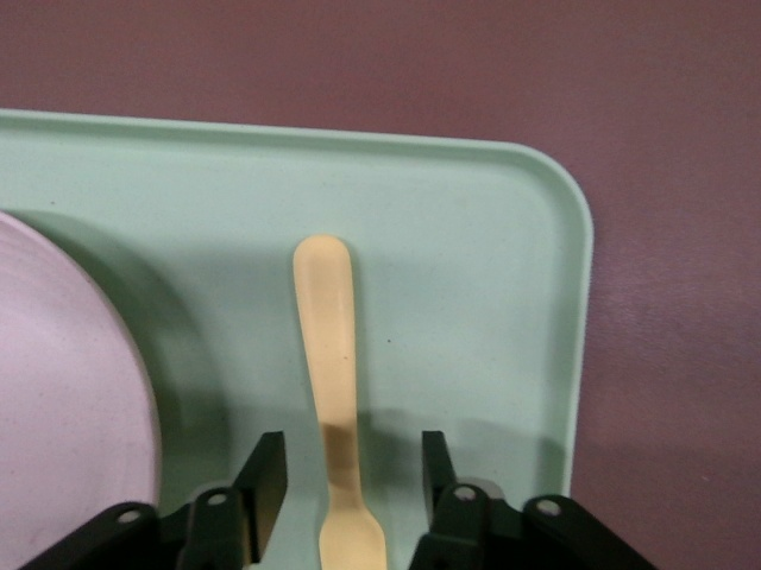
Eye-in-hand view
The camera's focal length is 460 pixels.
fingertip move to the pale round plate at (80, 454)	Left: 111 mm, then down: 10 mm, then forward: 19 mm.
fingertip move to the tray at (186, 216)	Left: 68 mm, then up: 85 mm, then forward: 31 mm.
